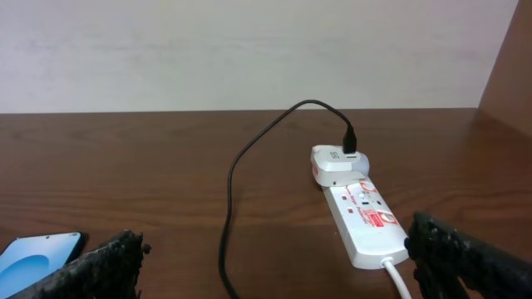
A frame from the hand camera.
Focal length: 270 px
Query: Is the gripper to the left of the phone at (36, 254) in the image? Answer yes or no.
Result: No
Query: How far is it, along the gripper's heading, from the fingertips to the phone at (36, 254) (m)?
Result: 0.130 m
